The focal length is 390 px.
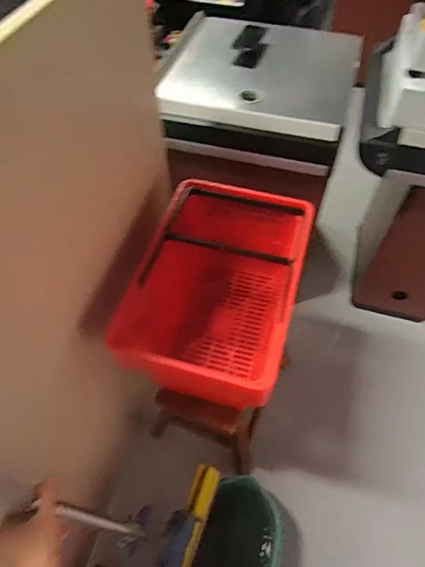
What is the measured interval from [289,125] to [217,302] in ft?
1.608

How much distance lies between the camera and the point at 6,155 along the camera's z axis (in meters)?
0.833

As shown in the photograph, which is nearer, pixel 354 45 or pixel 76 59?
pixel 76 59

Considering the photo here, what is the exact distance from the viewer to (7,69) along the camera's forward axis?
2.620 ft

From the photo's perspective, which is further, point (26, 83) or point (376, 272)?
point (376, 272)

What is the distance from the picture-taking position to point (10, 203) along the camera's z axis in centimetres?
85.4

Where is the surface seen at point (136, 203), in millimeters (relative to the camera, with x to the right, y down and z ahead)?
(-191, -201, 994)

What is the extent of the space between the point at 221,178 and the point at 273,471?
0.999 meters

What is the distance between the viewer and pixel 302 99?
3.812 ft

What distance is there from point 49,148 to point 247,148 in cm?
49.1

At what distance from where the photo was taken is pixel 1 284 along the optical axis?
85.6 centimetres

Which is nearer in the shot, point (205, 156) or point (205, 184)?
point (205, 184)

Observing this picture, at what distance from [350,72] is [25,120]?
0.888m

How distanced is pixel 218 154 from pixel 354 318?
3.258 ft

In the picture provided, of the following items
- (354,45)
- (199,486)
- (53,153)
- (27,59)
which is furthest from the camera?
(354,45)

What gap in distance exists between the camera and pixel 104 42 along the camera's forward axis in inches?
33.81

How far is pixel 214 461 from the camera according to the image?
140.3cm

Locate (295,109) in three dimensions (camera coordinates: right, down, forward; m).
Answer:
(0.248, -0.518, 1.164)

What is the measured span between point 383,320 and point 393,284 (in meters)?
0.167

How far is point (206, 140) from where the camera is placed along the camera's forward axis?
102.8cm

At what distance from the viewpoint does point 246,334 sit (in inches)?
39.88

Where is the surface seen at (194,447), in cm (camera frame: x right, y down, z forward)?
(-6.7, 61.0, 143.5)

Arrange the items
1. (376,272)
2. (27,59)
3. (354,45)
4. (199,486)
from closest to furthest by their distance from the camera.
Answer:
(27,59)
(199,486)
(354,45)
(376,272)
